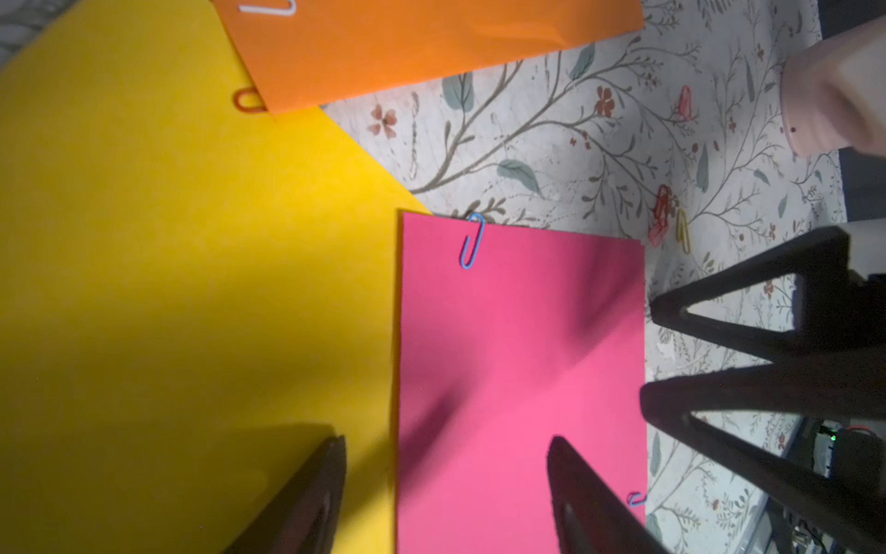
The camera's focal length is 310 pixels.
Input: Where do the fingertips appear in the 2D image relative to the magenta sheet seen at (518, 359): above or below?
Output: In the 2D image, the fingertips are below the magenta sheet seen at (518, 359).
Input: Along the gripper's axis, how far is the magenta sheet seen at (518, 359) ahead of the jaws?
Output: 0.041 metres.
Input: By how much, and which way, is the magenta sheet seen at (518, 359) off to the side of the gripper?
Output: Something like 0.032 metres right.
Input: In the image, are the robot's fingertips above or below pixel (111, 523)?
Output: The robot's fingertips appear above pixel (111, 523) in the image.
